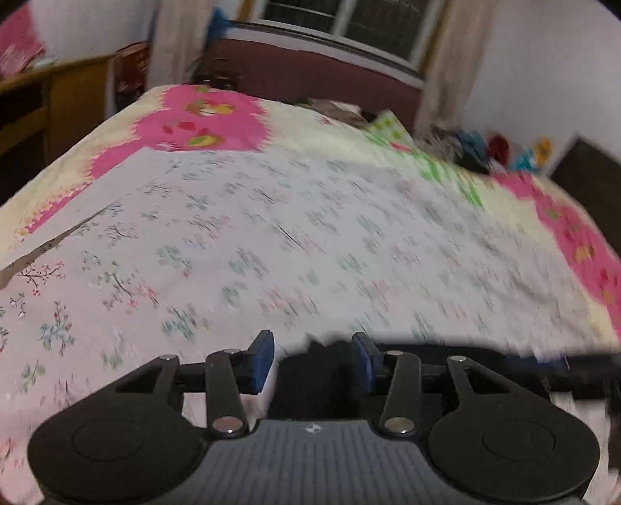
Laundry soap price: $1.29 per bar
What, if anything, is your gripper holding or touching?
Your gripper's jaws are open around a dark piece of fabric, but it's not clear whether they are touching it.
Pixel (122, 184) vs pixel (449, 473): is the first one nearer the camera?
no
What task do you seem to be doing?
Handling fabric on a bed
the depth at the maroon headboard at (310, 72) in millimeters? Reply in plain English.
Somewhere near 1625 millimeters.
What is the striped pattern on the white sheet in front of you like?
The white sheet isn't striped; it has a pattern of small flowers and sprigs.
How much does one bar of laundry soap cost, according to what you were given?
One bar of laundry soap costs $1.29.
